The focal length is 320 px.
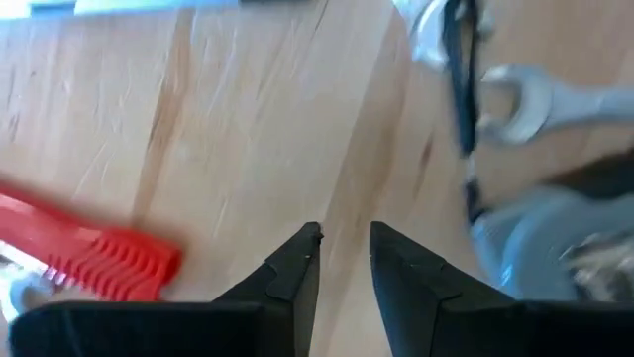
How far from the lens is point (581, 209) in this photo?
94 millimetres

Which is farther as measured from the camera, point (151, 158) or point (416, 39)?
point (151, 158)

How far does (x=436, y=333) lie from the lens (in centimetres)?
6.0

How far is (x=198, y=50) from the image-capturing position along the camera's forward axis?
0.443 ft

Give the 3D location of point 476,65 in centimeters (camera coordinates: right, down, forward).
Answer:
(6.0, -4.4, 12.2)

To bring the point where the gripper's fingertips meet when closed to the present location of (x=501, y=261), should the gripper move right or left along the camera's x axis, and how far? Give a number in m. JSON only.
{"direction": "right", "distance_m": 0.051}

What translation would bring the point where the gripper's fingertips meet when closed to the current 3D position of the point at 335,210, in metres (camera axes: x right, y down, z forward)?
(-0.003, -0.007, 0.026)

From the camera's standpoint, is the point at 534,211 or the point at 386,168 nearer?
the point at 534,211

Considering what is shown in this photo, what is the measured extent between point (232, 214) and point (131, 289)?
0.056 meters

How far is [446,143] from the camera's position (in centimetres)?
12.7

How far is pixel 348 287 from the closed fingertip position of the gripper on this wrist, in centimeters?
4.0

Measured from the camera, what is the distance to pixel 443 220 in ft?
0.428

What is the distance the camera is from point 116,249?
0.464 feet

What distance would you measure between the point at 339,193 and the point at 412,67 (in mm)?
58

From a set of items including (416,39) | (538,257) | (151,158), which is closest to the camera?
(538,257)

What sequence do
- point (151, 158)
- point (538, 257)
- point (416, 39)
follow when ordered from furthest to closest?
1. point (151, 158)
2. point (416, 39)
3. point (538, 257)

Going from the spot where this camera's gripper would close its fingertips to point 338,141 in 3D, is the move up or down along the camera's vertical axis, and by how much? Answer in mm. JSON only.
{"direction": "up", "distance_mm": 35}

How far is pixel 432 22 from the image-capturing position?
0.390ft

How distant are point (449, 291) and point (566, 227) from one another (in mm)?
60

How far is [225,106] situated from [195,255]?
0.068 m

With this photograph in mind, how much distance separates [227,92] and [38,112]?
9.3 centimetres

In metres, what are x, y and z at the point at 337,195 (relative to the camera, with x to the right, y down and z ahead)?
(0.008, 0.006, 0.135)

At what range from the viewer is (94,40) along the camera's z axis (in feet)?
0.461

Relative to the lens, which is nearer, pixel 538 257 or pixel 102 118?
pixel 538 257

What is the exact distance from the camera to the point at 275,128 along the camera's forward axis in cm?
13.5

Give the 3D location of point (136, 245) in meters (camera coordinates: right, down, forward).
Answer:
(-0.081, 0.028, 0.140)

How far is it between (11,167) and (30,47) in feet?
0.189
